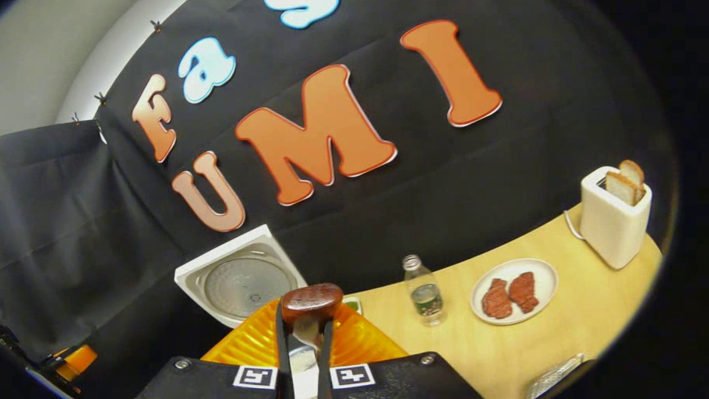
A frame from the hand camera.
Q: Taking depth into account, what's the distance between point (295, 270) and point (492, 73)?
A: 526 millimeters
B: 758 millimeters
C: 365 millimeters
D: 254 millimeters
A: B
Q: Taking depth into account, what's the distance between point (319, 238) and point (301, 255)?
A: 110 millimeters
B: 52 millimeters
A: A
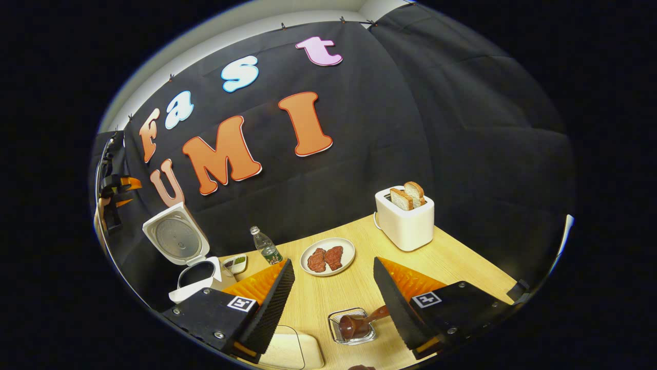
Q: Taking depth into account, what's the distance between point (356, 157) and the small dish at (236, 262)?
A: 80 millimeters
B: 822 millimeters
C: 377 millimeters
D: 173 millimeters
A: B
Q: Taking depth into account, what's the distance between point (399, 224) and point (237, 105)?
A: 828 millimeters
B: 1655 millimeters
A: A
